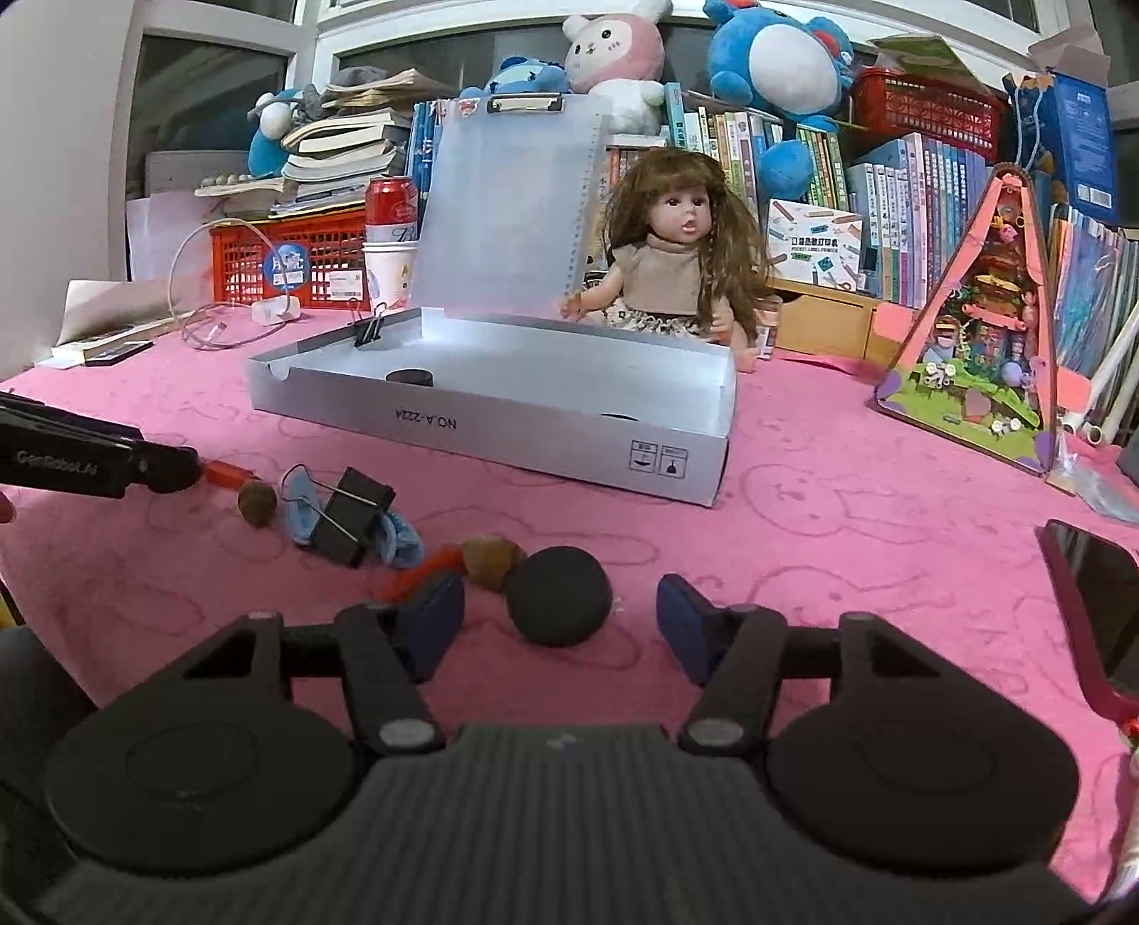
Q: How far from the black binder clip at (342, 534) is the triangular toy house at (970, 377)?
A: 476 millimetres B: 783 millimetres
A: A
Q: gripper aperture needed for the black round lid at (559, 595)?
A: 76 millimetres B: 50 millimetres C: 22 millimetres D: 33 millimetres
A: D
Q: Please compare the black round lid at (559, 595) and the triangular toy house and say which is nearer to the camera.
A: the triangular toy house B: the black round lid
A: B
